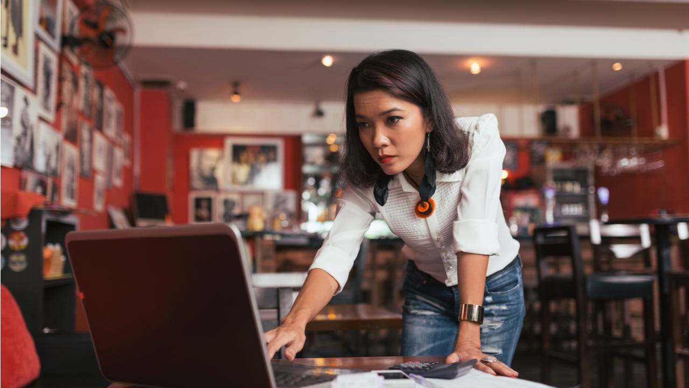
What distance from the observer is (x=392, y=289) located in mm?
5086

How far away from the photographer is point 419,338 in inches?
56.2

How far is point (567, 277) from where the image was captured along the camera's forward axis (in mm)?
3242

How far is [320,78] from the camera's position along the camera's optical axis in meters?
7.30

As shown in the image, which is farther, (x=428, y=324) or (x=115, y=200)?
(x=115, y=200)

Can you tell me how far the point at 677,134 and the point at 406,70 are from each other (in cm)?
705

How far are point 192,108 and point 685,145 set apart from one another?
6280mm

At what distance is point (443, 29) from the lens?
6.13 meters

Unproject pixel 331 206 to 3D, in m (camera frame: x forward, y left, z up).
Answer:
(8.24, 0.17, -0.17)

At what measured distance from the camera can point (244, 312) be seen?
652 millimetres

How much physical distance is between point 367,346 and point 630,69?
530cm

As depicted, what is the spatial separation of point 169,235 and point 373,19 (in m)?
5.74

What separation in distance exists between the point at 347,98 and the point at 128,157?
579 cm

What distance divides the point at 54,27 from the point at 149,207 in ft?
10.2

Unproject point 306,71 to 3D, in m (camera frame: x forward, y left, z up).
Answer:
(6.97, 0.45, 1.42)

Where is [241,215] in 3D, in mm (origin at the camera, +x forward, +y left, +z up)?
(5836, 1008, -213)

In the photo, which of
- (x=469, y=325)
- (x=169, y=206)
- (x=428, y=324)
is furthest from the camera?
(x=169, y=206)

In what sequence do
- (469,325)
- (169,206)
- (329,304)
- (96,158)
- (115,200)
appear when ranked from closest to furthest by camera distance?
(469,325)
(329,304)
(96,158)
(115,200)
(169,206)

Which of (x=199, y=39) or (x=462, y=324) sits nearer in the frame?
(x=462, y=324)

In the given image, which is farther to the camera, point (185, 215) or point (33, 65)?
point (185, 215)

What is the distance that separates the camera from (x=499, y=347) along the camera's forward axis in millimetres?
1346

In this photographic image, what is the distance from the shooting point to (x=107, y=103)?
17.7 ft

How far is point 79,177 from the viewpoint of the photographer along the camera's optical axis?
14.6 ft
